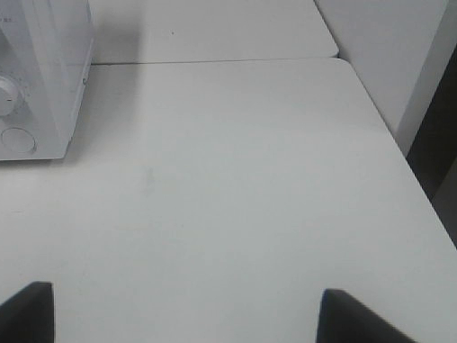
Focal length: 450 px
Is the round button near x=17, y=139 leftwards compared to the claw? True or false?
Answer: True
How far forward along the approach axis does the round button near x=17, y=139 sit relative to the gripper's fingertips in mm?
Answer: 393 mm
